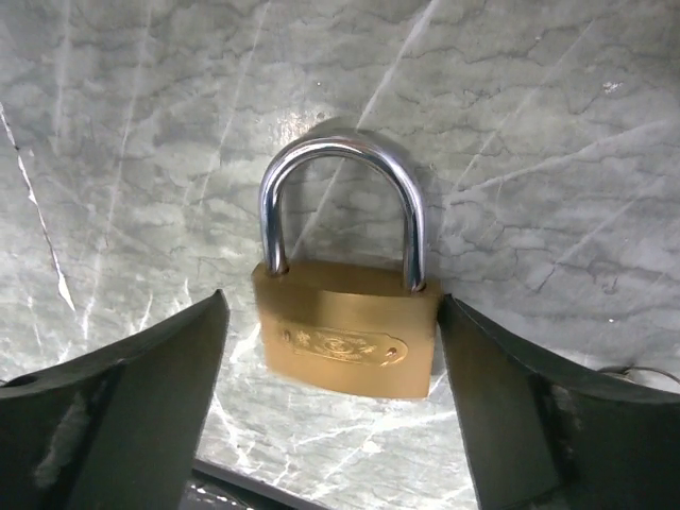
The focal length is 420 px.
1. Along the approach vector, what's the offset from the TCP to the steel shackle? Round it.
2 centimetres from the fingertips.
2. The brass padlock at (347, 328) is how far from the camera? Round it.
14 centimetres or so.
